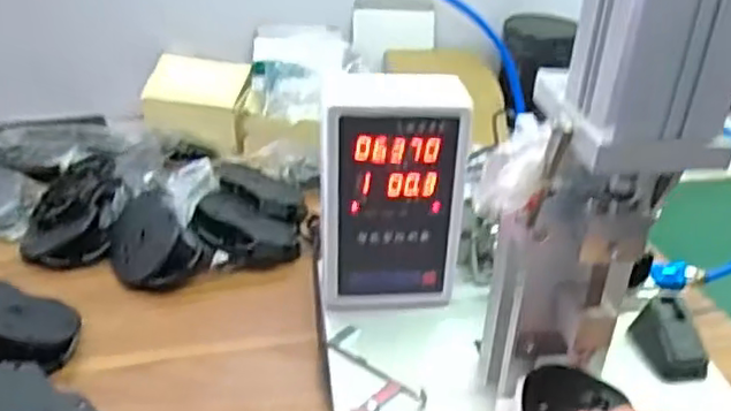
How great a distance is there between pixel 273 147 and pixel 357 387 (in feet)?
1.346

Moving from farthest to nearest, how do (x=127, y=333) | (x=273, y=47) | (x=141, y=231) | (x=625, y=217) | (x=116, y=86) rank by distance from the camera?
(x=116, y=86), (x=273, y=47), (x=141, y=231), (x=127, y=333), (x=625, y=217)

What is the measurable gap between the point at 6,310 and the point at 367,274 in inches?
11.37

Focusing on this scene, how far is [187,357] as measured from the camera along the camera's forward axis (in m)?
0.585

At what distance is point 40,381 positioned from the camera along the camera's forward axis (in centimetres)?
52.8

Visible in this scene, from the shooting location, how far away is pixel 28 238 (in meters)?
0.715

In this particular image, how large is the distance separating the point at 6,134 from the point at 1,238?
20.5 centimetres

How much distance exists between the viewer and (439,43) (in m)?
1.116

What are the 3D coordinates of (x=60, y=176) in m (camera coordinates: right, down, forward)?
(-0.327, -0.028, 0.816)

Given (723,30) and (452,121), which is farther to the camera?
(452,121)

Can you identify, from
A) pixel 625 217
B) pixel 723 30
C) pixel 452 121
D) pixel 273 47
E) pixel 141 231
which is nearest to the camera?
pixel 723 30

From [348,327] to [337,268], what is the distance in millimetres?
48

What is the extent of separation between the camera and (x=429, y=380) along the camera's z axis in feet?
1.741

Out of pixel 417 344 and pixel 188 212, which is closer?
pixel 417 344

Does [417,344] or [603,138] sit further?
[417,344]

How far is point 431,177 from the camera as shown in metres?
0.561

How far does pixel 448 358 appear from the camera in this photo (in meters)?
0.552

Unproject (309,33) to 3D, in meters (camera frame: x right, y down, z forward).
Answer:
(-0.077, -0.237, 1.058)

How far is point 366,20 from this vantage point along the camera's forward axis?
1.077 meters

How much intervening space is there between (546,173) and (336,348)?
24.0 centimetres

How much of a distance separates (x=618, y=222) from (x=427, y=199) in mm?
197

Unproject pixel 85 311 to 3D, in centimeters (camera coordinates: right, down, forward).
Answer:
(-23.3, 9.0, 62.0)

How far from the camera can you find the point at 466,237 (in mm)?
658
